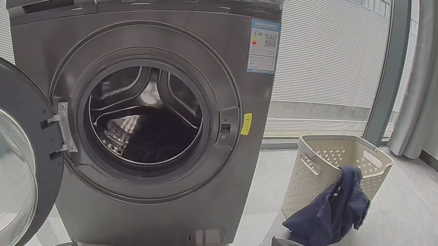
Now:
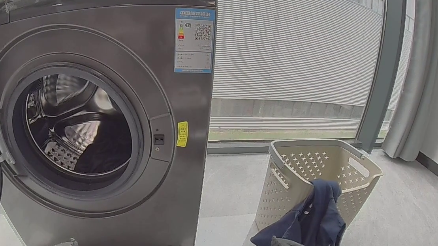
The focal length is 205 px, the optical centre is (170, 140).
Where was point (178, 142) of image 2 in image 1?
[242, 131]
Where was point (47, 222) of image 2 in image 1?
[97, 211]
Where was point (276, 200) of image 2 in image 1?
[305, 186]
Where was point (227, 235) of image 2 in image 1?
[259, 222]
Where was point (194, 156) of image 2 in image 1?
[253, 144]
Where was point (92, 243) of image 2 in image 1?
[141, 230]
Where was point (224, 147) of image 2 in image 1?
hidden
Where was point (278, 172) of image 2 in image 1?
[308, 161]
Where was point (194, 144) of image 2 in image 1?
[254, 133]
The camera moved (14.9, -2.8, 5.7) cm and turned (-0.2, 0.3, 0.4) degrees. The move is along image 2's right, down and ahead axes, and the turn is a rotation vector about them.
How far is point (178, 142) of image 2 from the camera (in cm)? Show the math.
Same point in image 1: (242, 131)
Lens distortion: small
Without the rotation = (242, 131) rotated by (0.2, -0.3, -0.4) degrees = (241, 130)
Shift in x = 241 - 178 = 63 px
Pixels from centre = 241 - 170 = 71 px
Depth = (focal length * move right - pixels from centre * move ahead) / shift = (205 * 14.9 - 71 * 5.7) / 63 = (3054.5 - 404.7) / 63 = 2649.8 / 63 = 42.1 cm
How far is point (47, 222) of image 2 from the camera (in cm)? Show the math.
Same point in image 1: (97, 211)
Lens distortion: too large to triangulate
Depth ≈ 52.0 cm
